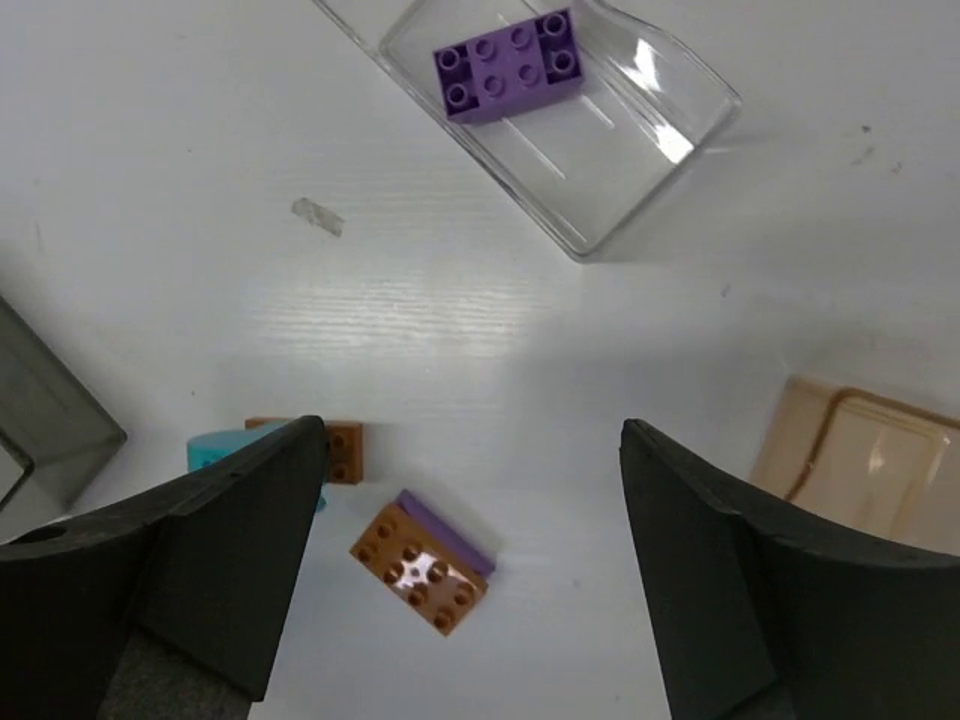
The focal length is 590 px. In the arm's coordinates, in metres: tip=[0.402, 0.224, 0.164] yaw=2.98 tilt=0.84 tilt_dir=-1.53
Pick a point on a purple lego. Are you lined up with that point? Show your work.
Purple lego: at (518, 68)
Going straight down, the gripper lands at: (547, 379)
Offset right in the image ≈ -0.009 m
Offset up in the image ≈ 0.138 m
Image right, in the arm's axes = (cos(yaw), sin(yaw)) = (cos(2.98), sin(2.98)) = (-0.987, 0.161)
Image up, in the arm's axes = (-sin(yaw), cos(yaw)) = (-0.161, -0.987)
Move = offset right · image right + offset up · image up = -0.009 · (-0.987, 0.161) + 0.138 · (-0.161, -0.987) = (-0.013, -0.138) m
Goal = tip + move = (0.402, 0.224) + (-0.013, -0.138) = (0.389, 0.086) m
Length of the move = √((-0.013)² + (-0.138)²) = 0.139 m
Lined up (within 0.02 m)? 0.139 ≥ 0.02, so no
